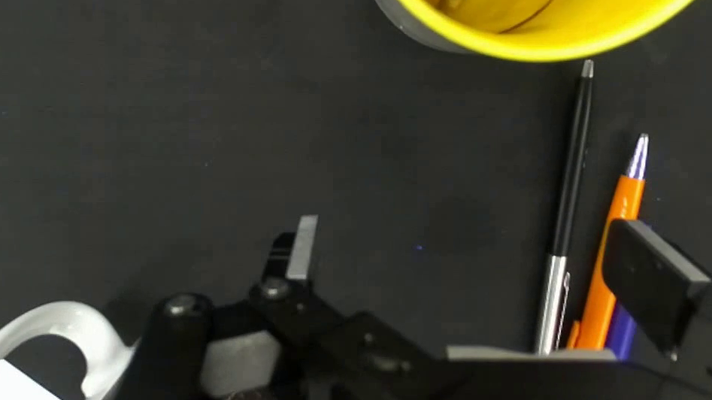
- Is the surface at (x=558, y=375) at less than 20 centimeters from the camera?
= Yes.
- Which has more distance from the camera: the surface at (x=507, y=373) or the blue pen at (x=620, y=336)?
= blue pen at (x=620, y=336)
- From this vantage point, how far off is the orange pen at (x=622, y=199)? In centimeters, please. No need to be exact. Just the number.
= 20
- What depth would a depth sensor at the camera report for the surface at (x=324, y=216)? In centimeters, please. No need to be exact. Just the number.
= 22
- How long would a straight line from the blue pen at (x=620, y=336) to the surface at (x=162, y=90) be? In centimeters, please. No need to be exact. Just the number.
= 21
